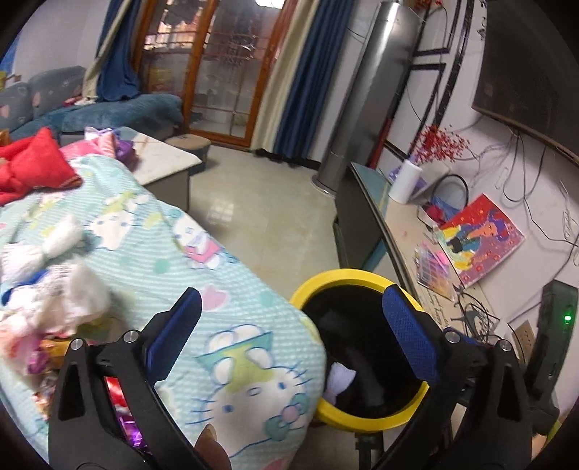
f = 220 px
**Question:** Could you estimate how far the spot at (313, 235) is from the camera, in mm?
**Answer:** Around 1318 mm.

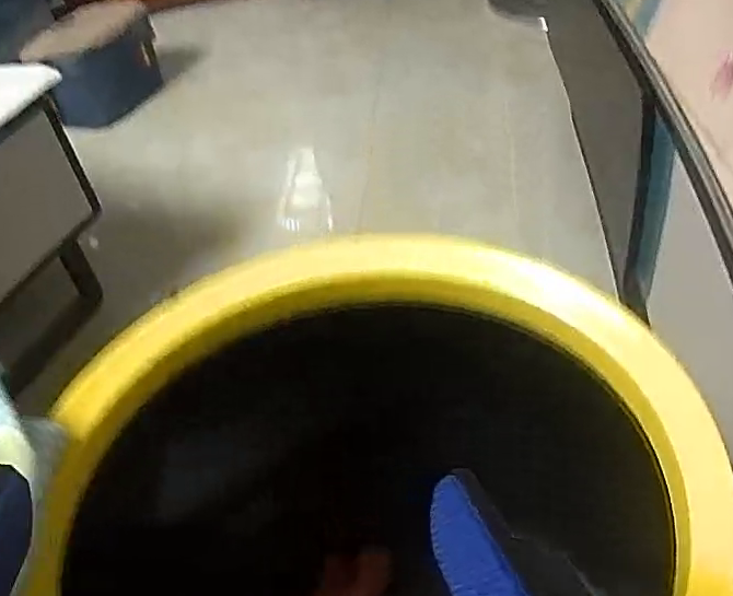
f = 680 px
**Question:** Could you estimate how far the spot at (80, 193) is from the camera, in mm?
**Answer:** Around 942 mm.

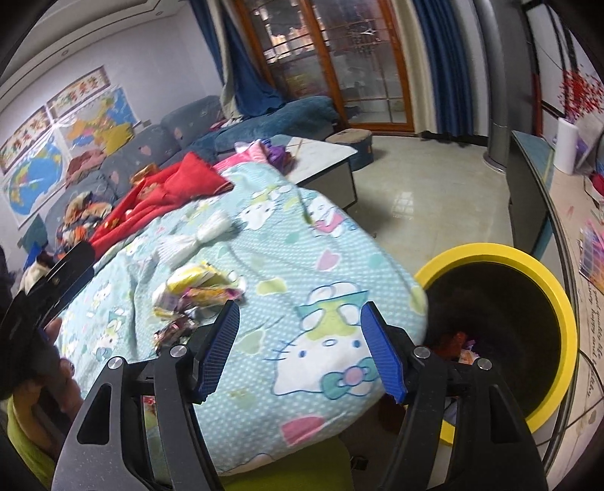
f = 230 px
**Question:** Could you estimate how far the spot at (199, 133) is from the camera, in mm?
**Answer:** Around 2421 mm.

